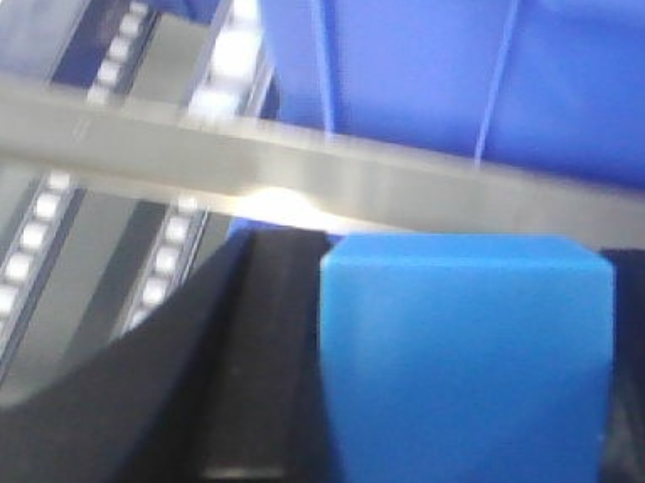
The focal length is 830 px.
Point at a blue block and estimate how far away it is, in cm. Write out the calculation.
Location: (462, 396)
Edges: (324, 396), (607, 400)
Span in the image = sqrt((607 - 324)**2 + (400 - 396)**2) = 283 px
True span ~ 3.2 cm
Depth = focal length * true span / span in the image = 830 * 3.2 / 283 = 9.4 cm
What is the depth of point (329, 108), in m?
0.361
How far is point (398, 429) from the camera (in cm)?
9.4
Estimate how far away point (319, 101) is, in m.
0.359
